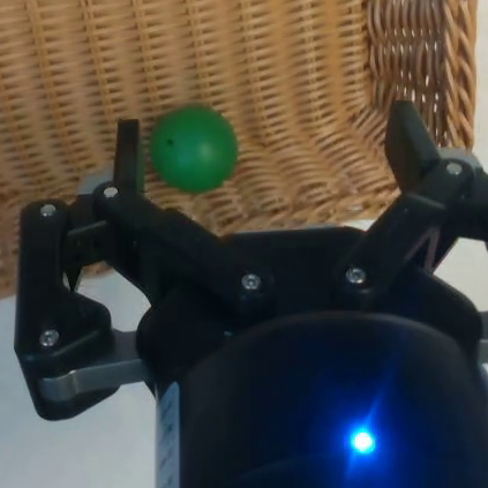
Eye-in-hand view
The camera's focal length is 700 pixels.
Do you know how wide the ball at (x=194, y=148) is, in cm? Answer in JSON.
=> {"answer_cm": 4.4}
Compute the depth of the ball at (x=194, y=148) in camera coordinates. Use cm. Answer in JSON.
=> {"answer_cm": 34.3}
